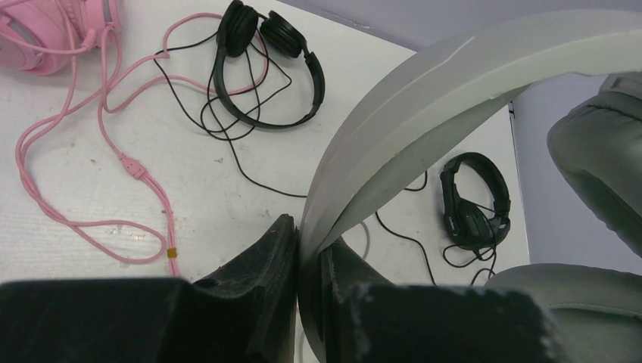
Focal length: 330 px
**Question:** Where along the depth axis is pixel (437, 62), counting from the camera, in millimetres?
**Answer:** 89 mm

**Question:** Where along the depth axis is pixel (491, 120), counting from the camera, in millimetres?
**Answer:** 723 mm

**Question:** Where along the depth axis is the black headset seen at (265, 60), counting from the camera, in millimetres?
**Answer:** 492 mm

